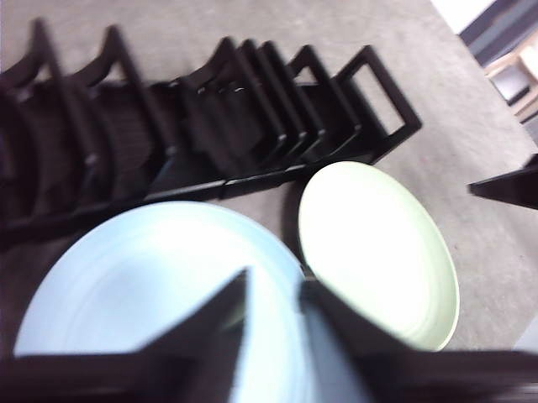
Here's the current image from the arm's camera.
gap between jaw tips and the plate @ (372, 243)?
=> From the end effector fingertips to the plate @ (372, 243) it is 294 mm.
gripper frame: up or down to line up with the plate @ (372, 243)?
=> To aim directly at the plate @ (372, 243), the end effector must shift, in its own frame, down.
